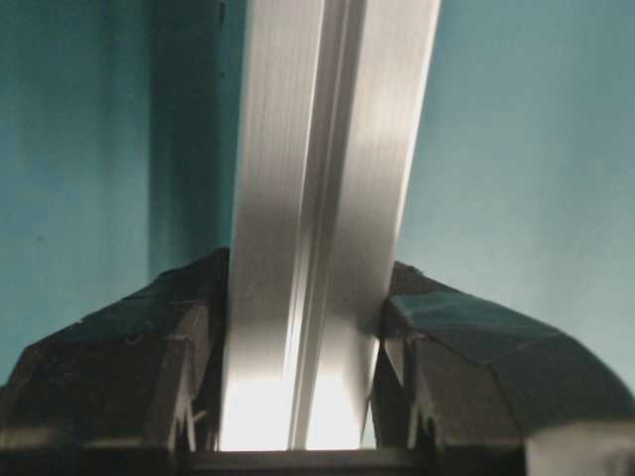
[INFO] measured distance the long grooved silver aluminium rail at pixel <318, 218> to the spot at <425, 161>: 8.3 centimeters
[INFO] depth of the long grooved silver aluminium rail at pixel <318, 218>: 11.7 centimeters
[INFO] direct distance the spot at <196, 184>–the spot at <506, 231>: 9.8 centimeters
